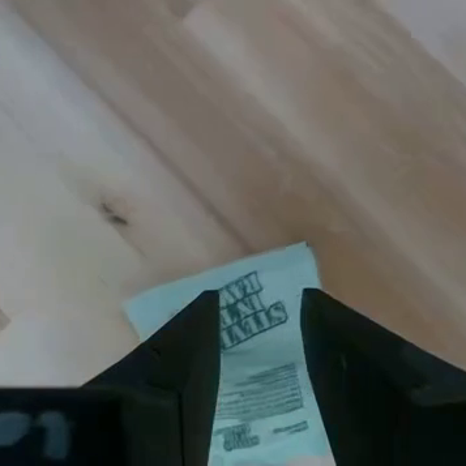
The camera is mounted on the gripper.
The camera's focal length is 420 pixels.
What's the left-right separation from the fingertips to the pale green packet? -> right: 0.3 centimeters
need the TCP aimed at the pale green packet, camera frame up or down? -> down
